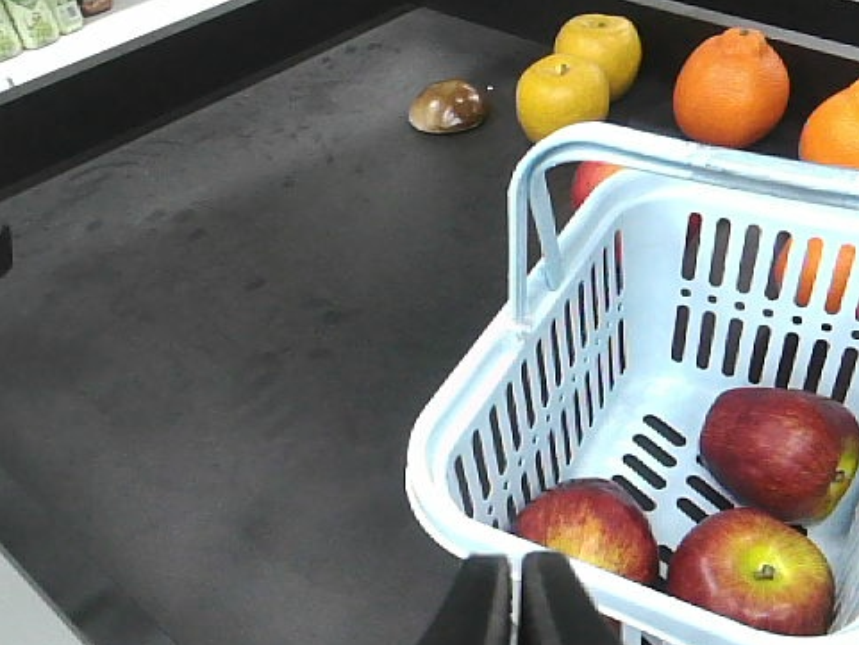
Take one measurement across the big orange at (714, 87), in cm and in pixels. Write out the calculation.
Physical size ≈ 8.7 cm
Endpoints: (675, 87), (788, 87)
Size in pixels = 788 - 675 = 113 px
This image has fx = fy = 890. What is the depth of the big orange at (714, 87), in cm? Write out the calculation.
Distance = focal length × physical size / size in pixels = 890 × 8.7 / 113 = 68.5 cm
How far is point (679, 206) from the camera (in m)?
0.487
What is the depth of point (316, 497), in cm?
53.0
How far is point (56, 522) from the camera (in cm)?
48.3
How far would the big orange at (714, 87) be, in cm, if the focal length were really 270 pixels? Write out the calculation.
Distance = focal length × physical size / size in pixels = 270 × 8.7 / 113 = 20.8 cm
